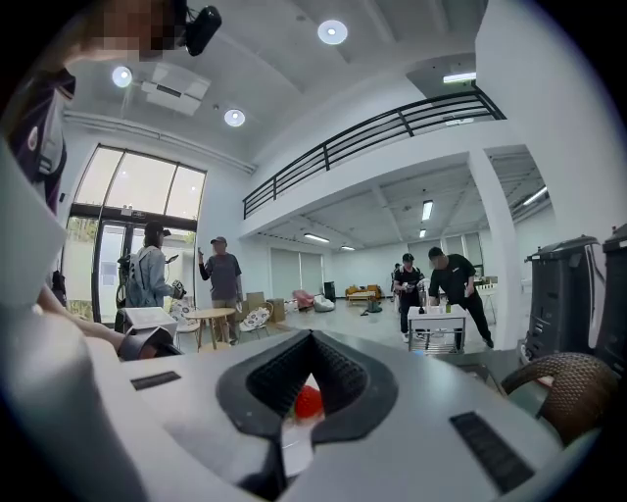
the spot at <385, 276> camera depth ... 5.8 m
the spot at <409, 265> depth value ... 2.2 m
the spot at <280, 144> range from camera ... 3.3 m
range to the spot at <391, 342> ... 2.2 m
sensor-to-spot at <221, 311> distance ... 1.5 m
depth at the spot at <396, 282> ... 2.3 m
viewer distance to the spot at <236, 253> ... 3.9 m
